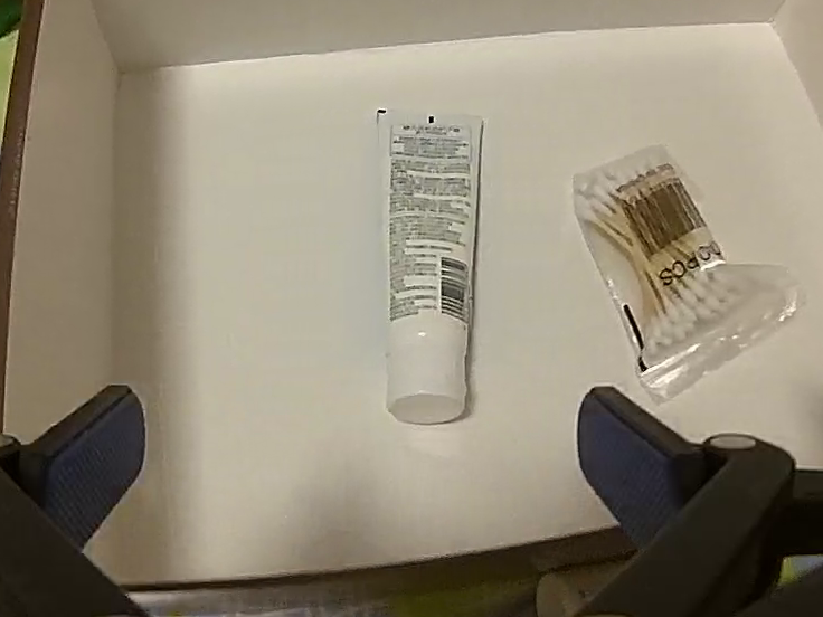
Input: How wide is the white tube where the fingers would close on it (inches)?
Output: 1.2 inches wide.
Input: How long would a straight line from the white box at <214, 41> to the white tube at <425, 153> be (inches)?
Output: ~4.3 inches
